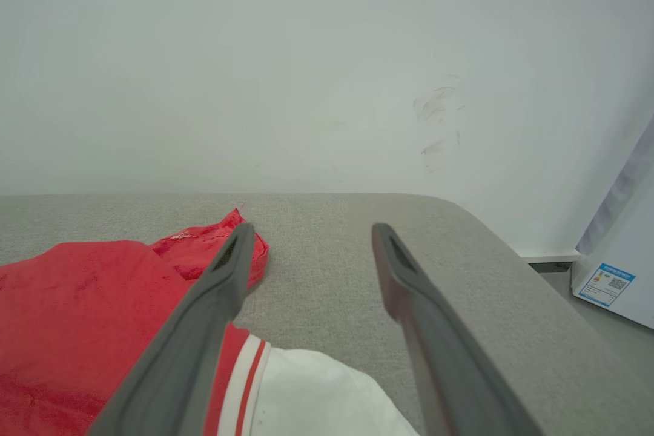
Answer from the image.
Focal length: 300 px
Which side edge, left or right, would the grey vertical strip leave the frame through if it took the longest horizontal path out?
left

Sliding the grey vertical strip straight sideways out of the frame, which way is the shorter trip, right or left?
right

